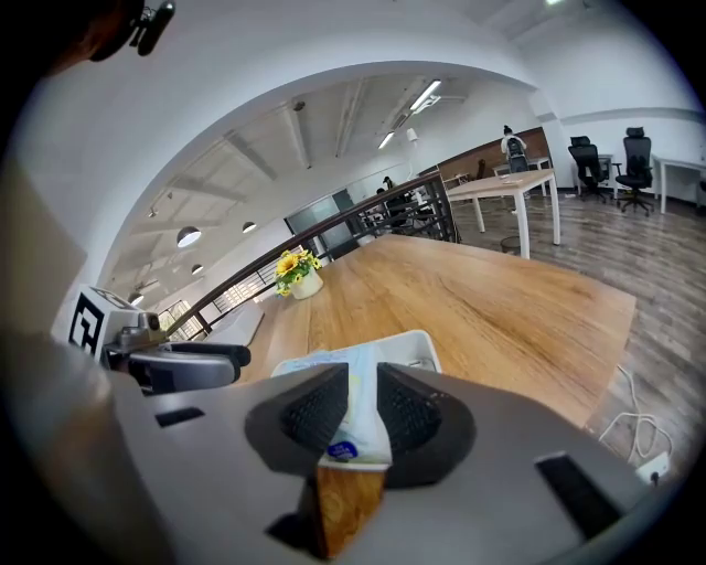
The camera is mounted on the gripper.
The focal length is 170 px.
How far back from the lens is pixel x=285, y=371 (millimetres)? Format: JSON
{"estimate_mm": 214}

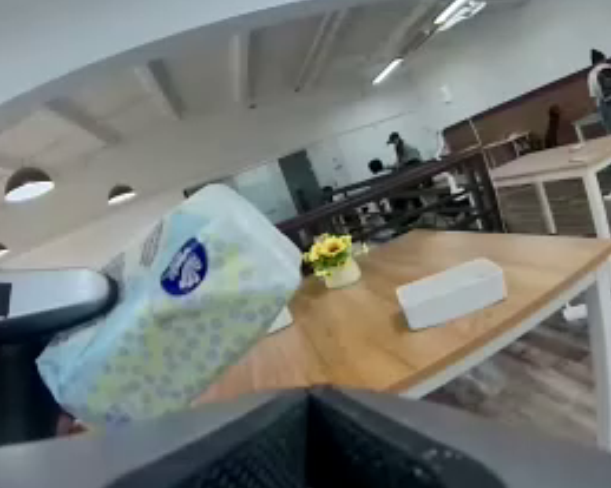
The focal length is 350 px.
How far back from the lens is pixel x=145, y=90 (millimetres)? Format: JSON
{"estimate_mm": 5211}

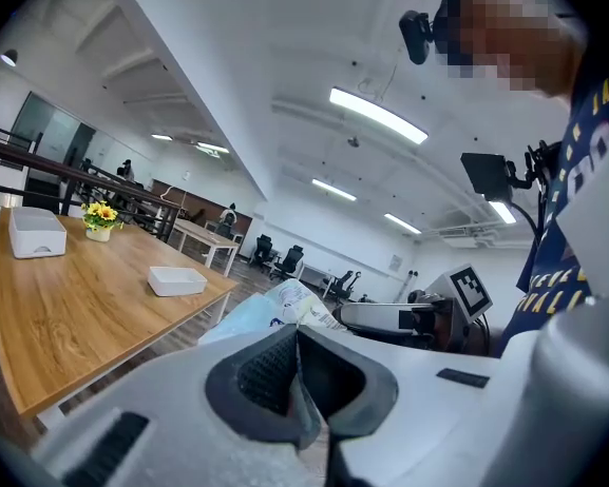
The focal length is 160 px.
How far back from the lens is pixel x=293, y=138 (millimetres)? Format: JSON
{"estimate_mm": 3406}

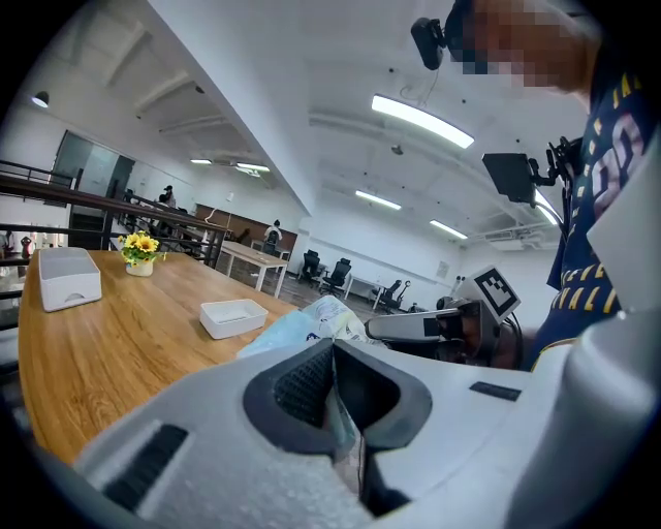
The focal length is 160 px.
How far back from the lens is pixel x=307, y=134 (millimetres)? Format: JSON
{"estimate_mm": 2599}

